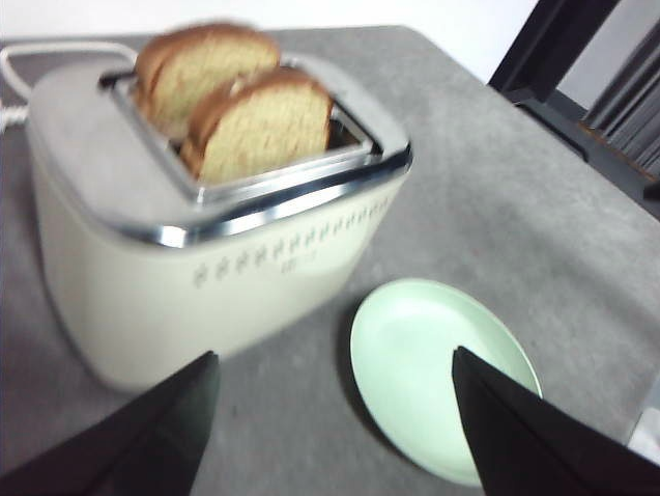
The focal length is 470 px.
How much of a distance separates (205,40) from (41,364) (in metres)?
0.263

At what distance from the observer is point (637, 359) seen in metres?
0.587

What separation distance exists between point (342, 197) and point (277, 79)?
0.275ft

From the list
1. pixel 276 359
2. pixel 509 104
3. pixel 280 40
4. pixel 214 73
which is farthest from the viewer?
pixel 509 104

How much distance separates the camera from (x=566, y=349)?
1.828 feet

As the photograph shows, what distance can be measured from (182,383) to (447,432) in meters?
0.374

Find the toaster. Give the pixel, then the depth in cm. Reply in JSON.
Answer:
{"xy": [205, 259], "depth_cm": 26.3}

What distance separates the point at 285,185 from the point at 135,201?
88 millimetres

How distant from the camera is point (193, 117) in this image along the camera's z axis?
0.280 m

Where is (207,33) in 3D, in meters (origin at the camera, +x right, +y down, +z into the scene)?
(-0.076, -0.133, 0.296)

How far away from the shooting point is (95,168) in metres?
0.250

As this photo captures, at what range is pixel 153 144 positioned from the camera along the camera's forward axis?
0.910ft

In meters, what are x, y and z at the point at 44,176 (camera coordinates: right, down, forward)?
(-0.160, -0.040, 0.268)

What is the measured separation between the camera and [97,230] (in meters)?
0.238

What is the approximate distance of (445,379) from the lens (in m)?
0.463

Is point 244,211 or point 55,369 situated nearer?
point 244,211

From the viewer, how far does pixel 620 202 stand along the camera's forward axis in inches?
34.27

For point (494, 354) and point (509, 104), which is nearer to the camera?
point (494, 354)

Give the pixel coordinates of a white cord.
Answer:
[41,48]
